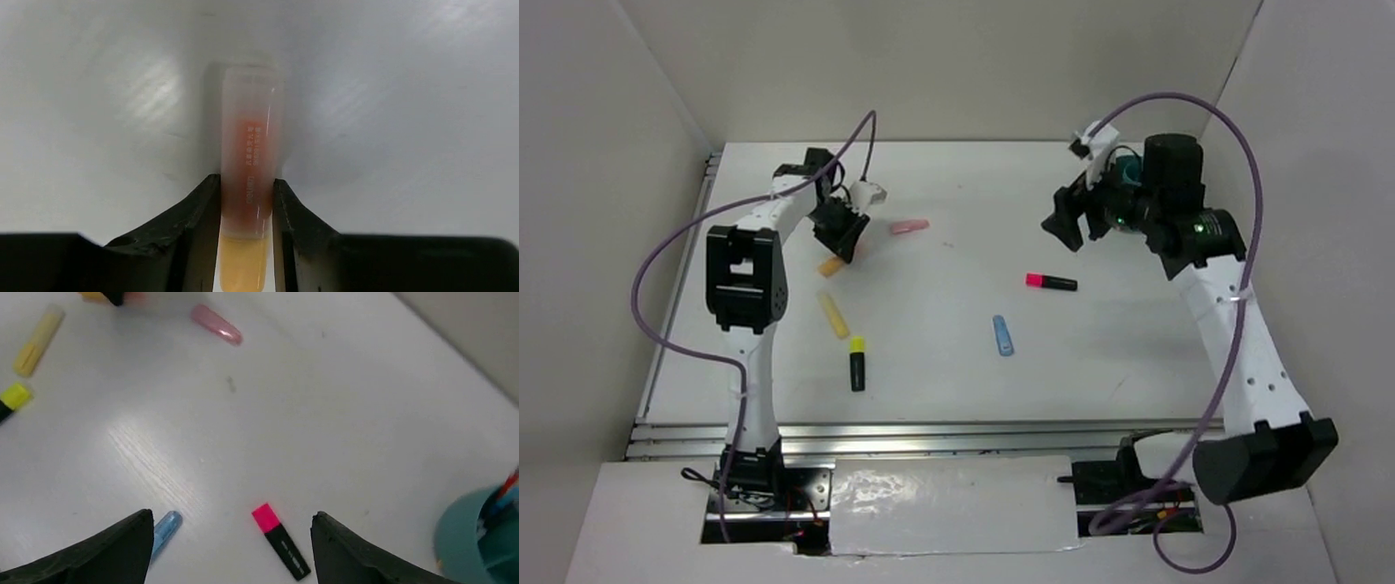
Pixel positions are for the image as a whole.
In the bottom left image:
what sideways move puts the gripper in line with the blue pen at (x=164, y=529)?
The TCP must translate sideways to align with the blue pen at (x=164, y=529), by 9.6 cm to the left.
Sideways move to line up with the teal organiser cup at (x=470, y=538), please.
The lateral shift required before the jaws line up with the teal organiser cup at (x=470, y=538) is 25.6 cm to the right.
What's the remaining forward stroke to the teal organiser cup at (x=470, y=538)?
Depth-wise, along the approach, the teal organiser cup at (x=470, y=538) lies in front of the fingers by 11.0 cm.
